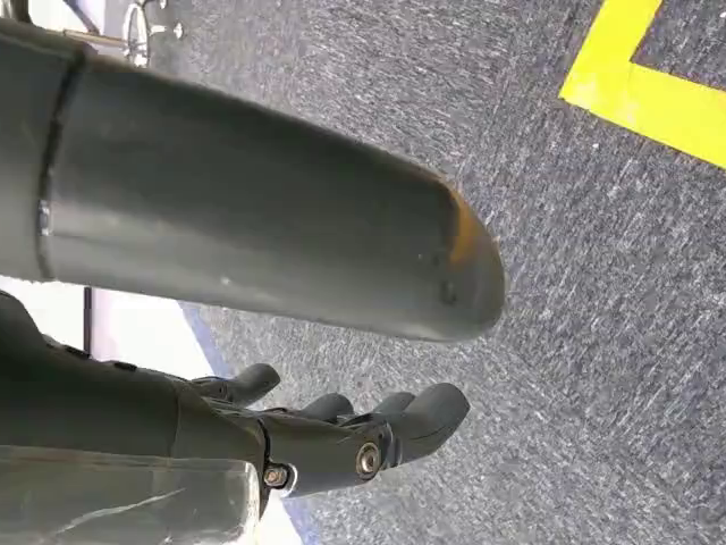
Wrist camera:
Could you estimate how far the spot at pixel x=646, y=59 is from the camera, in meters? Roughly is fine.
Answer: ~0.53 m
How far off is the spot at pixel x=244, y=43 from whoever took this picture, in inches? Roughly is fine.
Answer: ~44 in
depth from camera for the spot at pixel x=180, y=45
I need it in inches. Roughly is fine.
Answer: ~55 in
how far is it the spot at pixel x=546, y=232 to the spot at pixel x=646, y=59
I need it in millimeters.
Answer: ~213 mm
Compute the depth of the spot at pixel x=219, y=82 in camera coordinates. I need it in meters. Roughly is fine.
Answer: ~1.25 m
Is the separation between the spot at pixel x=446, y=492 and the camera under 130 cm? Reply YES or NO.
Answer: YES
